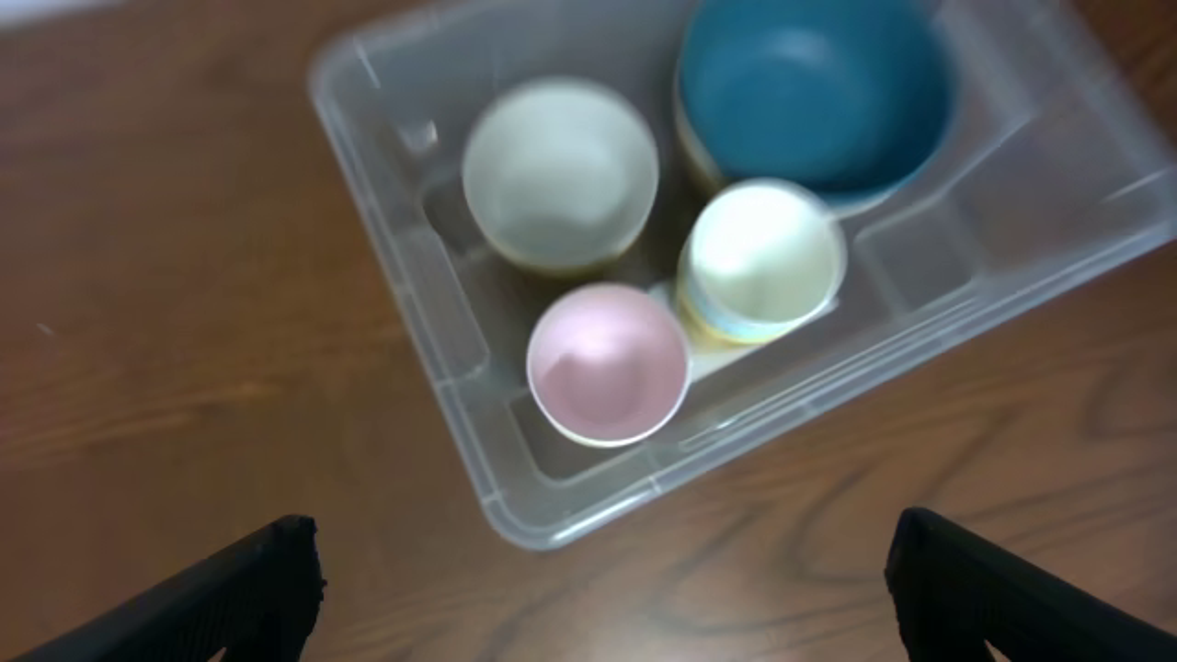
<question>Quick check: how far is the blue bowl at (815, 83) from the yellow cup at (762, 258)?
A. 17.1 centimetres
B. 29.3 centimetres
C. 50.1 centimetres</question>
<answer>A</answer>
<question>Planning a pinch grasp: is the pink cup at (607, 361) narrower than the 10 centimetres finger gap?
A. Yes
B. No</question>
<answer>A</answer>
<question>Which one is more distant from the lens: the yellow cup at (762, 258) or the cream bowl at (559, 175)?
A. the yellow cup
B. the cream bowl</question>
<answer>B</answer>
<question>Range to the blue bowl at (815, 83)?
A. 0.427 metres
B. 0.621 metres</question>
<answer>A</answer>
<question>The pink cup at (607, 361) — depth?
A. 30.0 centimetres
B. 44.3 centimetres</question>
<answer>A</answer>
